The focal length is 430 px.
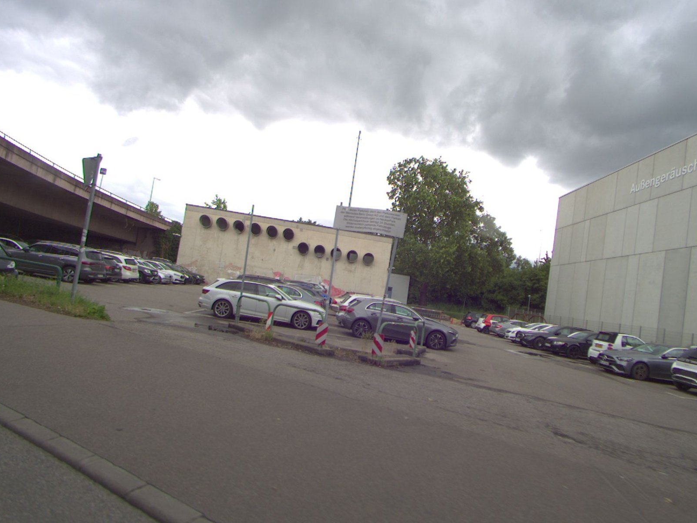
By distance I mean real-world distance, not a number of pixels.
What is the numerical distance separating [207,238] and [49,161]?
13.4 metres

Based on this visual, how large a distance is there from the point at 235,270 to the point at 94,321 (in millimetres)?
32305

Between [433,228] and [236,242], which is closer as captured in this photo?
[236,242]

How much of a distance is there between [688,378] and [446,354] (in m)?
7.94

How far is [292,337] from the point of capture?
12987 mm

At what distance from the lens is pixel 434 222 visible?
50.8m

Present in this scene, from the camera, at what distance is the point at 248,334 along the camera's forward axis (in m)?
11.7

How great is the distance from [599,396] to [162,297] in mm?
17659

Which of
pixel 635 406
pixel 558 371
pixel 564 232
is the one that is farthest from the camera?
pixel 564 232

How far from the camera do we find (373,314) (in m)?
15.4

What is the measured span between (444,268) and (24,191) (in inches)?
1587

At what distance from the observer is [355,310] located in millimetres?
15457

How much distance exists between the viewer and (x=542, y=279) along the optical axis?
7113 cm

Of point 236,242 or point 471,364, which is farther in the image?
point 236,242

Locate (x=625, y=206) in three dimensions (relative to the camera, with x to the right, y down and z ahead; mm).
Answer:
(25326, -4859, 38760)

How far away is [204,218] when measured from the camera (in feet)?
130

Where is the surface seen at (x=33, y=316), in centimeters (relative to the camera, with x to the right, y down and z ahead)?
(-524, 88, 728)

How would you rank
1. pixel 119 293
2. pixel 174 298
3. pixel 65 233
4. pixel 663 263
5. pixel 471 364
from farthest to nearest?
pixel 65 233 → pixel 663 263 → pixel 174 298 → pixel 119 293 → pixel 471 364

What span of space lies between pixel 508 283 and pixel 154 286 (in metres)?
57.4

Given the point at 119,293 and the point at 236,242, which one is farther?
the point at 236,242

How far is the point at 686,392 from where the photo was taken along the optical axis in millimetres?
14016

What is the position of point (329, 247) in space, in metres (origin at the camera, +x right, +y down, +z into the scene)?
(-1.72, -1.26, 39.80)

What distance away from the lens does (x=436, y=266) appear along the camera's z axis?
151 ft
